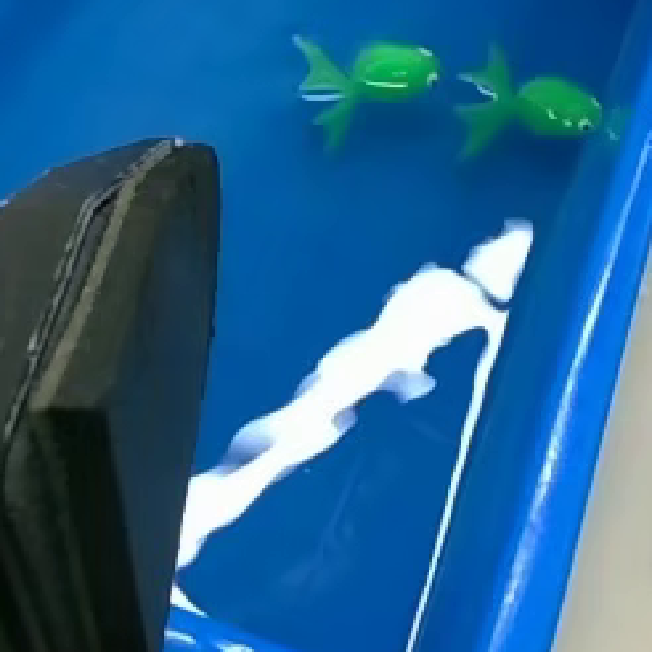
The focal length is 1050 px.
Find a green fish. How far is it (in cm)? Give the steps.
Location: (393, 72)
Opposite edges: (305, 97), (409, 45)
Span in the image = √((409 − 305)² + (97 − 45)²) = 116 px
True span ≈ 2.9 cm
Distance from the camera = focal length × true span ÷ span in the image = 1050 × 2.9 ÷ 116 = 26.2 cm
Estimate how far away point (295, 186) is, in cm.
23.6
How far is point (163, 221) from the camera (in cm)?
7.2
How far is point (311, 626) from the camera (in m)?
0.180
